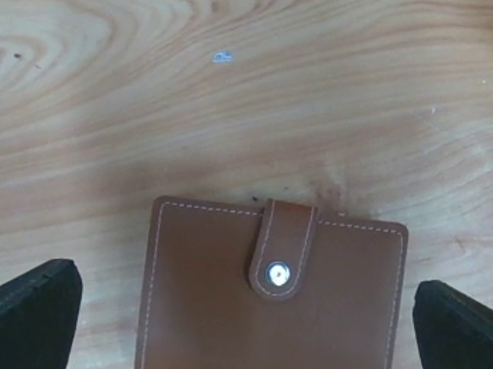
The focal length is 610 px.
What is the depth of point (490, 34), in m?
0.261
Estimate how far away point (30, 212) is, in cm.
26.0
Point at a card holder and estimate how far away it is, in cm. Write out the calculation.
Pixel: (222, 315)
Edges: (143, 281), (398, 316)
Size in pixels = √((398 - 143)² + (316 - 281)²) = 257 px
Real size ≈ 10.3 cm
Distance = focal length × real size / size in pixels = 610 × 10.3 / 257 = 24.4 cm
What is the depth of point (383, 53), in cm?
26.0
